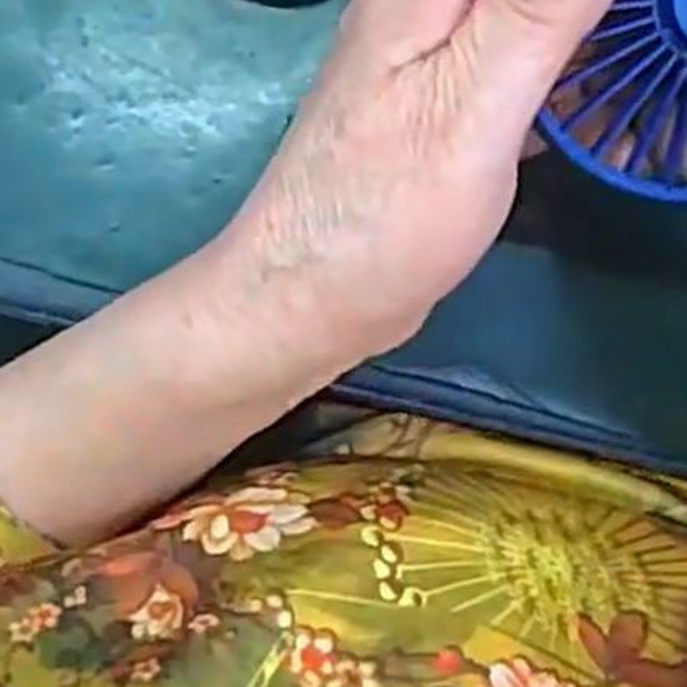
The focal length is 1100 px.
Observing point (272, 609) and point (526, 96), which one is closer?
point (526, 96)

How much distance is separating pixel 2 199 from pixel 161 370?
107mm

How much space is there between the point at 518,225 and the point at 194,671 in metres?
0.16

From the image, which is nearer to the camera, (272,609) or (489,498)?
(272,609)

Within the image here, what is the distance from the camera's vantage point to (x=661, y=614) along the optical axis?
0.854ft

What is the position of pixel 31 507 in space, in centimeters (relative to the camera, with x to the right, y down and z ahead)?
(-7.5, 3.9, 26.6)

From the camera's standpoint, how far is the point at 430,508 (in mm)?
266

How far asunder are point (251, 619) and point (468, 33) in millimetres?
124

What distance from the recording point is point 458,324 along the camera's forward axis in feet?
1.07

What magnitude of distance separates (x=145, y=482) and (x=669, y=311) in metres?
0.16

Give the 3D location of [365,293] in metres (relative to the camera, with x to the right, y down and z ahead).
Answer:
(0.004, -0.010, 0.217)

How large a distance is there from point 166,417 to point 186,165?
9.4 centimetres

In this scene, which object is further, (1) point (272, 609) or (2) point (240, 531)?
(2) point (240, 531)

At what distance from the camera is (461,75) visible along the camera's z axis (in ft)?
0.68

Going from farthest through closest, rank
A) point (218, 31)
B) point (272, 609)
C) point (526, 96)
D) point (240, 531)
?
point (218, 31), point (240, 531), point (272, 609), point (526, 96)

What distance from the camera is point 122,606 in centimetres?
23.3

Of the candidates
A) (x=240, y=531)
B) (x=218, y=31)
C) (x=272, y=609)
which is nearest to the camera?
(x=272, y=609)

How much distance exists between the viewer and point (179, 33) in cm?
31.2

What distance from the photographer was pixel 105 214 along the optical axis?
1.031 ft

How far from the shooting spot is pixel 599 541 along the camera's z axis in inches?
10.84

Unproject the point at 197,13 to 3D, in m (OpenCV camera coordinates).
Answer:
(-0.043, -0.097, 0.311)

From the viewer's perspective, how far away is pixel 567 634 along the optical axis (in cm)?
24.9

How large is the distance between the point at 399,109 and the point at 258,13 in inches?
4.74
